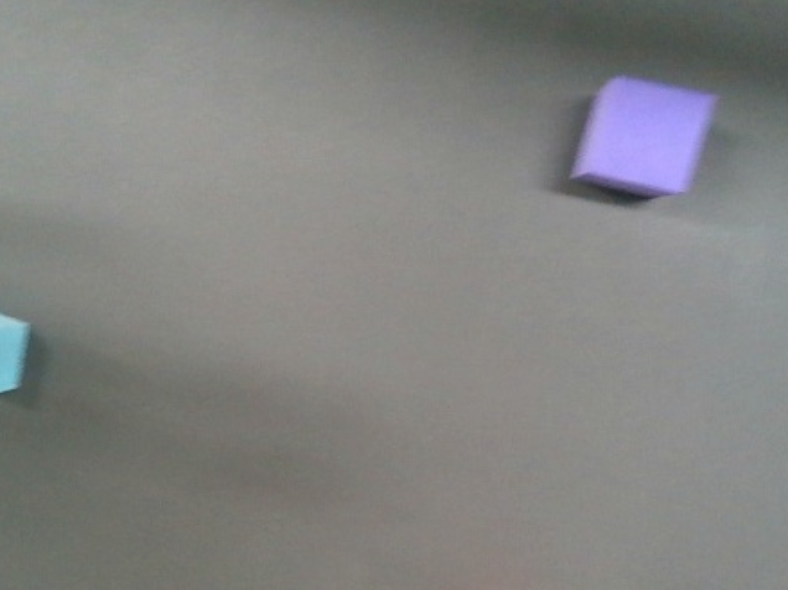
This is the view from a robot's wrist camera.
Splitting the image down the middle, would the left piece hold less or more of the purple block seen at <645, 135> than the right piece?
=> Less.
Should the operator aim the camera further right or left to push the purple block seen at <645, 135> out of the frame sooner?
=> Left.
